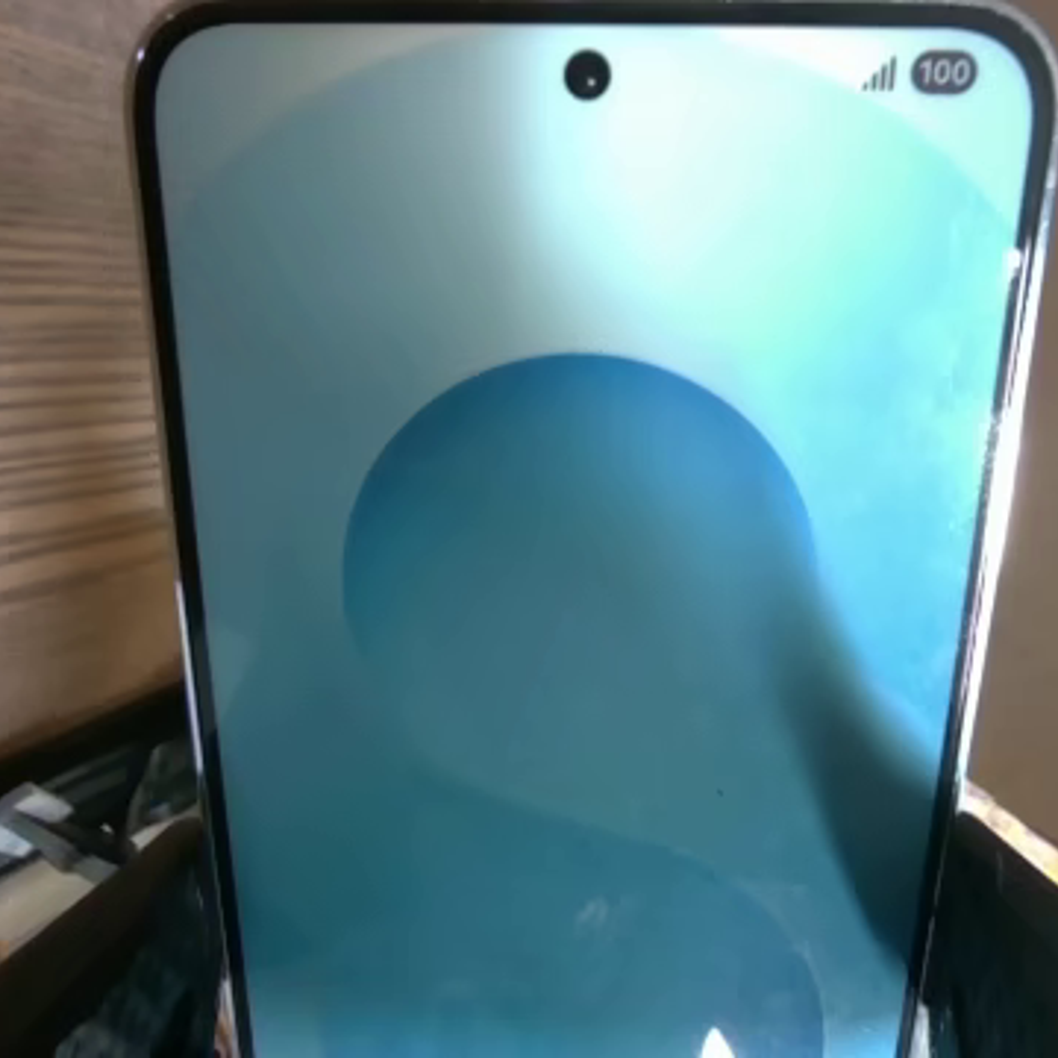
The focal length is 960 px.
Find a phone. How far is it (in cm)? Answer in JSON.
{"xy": [595, 254], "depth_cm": 7.5}
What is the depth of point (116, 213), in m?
0.258
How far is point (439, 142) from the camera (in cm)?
7.2
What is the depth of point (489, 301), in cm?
7.5
